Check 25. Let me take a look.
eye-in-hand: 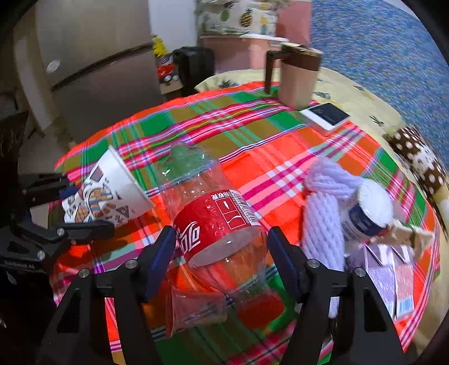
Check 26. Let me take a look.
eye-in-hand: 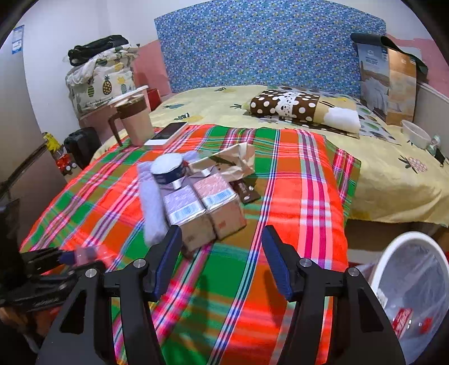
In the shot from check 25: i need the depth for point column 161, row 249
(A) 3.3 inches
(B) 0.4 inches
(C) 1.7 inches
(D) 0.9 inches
A

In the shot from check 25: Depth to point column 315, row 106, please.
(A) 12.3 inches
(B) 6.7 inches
A

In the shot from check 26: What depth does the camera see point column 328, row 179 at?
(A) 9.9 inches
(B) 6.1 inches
A

